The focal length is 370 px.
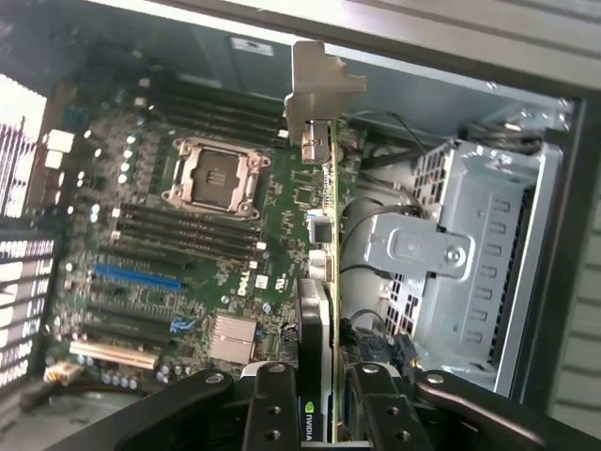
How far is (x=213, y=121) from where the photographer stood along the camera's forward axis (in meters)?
0.383

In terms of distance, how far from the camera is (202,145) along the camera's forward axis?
14.99 inches

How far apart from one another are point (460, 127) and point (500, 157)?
101mm

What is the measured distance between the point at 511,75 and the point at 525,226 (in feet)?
0.425

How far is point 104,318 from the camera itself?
381 millimetres

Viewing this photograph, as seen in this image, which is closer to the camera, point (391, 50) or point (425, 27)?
point (391, 50)

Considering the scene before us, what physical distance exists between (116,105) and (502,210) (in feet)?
1.265

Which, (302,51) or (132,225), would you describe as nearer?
(302,51)

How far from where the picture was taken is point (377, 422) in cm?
7.8

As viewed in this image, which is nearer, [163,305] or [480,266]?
[480,266]

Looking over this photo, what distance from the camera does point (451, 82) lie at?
0.243 m

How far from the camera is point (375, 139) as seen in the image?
15.74 inches

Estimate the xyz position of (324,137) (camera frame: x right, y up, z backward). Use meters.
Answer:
(0.010, 0.035, -0.142)

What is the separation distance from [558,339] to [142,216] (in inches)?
14.55

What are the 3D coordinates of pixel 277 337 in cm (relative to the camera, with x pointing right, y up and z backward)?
(-2.3, -11.3, -38.5)

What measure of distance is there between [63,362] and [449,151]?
0.430m

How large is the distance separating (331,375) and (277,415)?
0.169 feet

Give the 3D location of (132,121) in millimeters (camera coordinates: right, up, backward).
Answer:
(-173, 112, -382)

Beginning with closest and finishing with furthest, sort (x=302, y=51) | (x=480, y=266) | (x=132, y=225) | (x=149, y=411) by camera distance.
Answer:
(x=149, y=411), (x=302, y=51), (x=480, y=266), (x=132, y=225)

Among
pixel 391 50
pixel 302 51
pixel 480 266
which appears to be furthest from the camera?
pixel 480 266

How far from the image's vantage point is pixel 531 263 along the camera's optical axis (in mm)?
243

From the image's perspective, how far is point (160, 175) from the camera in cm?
38.3

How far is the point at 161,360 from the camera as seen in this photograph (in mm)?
382
